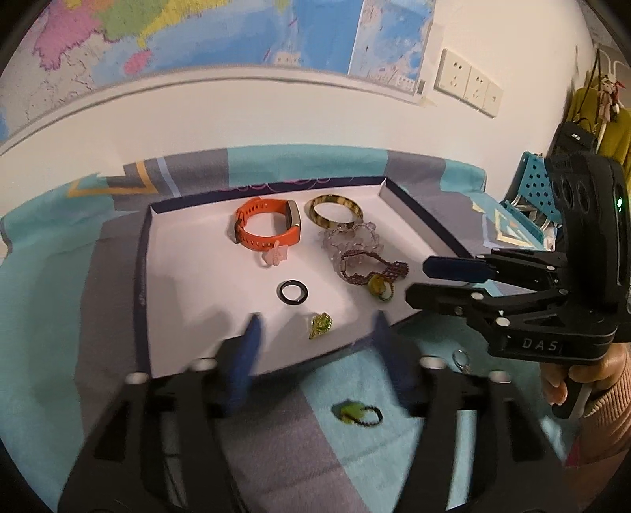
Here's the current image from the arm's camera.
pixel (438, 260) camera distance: 17.1 centimetres
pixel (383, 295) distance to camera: 19.8 centimetres
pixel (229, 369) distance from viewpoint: 7.2 centimetres
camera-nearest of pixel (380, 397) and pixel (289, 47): pixel (380, 397)
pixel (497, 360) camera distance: 16.5 centimetres
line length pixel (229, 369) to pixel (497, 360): 22.7 centimetres
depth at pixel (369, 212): 29.3 centimetres
